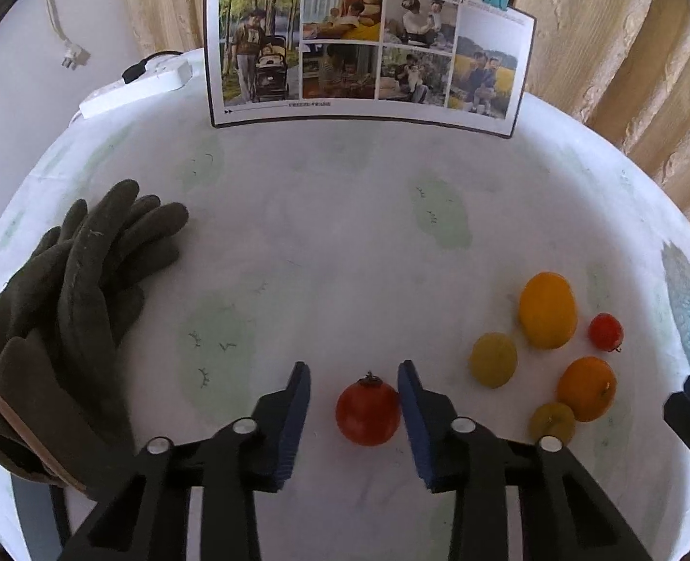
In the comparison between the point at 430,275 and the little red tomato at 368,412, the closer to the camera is the little red tomato at 368,412.
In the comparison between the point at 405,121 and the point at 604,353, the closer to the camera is the point at 604,353.
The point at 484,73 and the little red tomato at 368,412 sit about twenty-nine centimetres from each other.
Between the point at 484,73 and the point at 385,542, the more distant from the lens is the point at 484,73.
